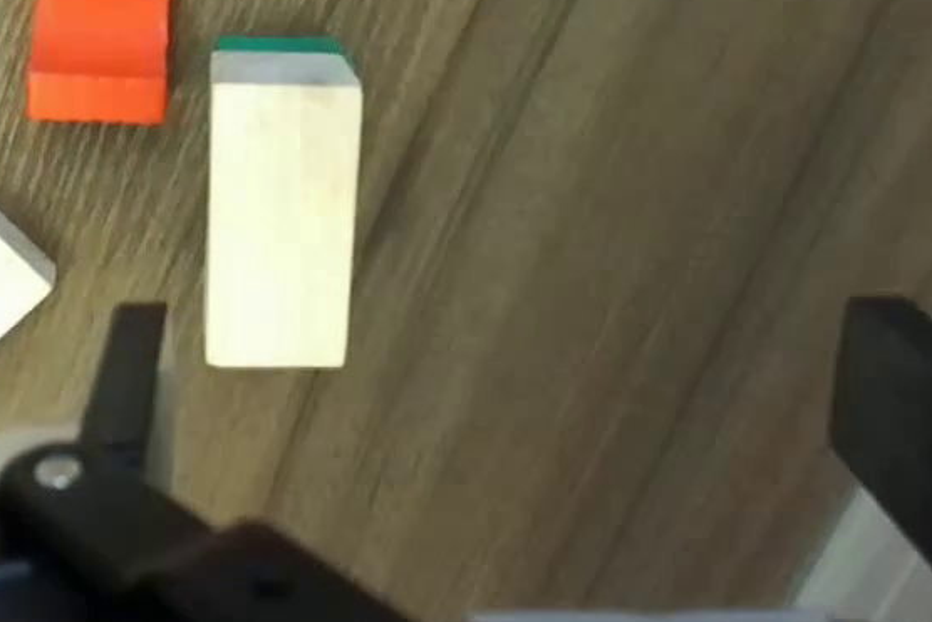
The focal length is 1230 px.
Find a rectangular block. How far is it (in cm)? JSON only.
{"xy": [282, 220], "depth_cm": 25.7}
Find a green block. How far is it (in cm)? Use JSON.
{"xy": [282, 44], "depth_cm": 28.9}
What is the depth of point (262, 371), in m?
0.326
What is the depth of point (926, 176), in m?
0.327
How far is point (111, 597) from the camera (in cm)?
9.8
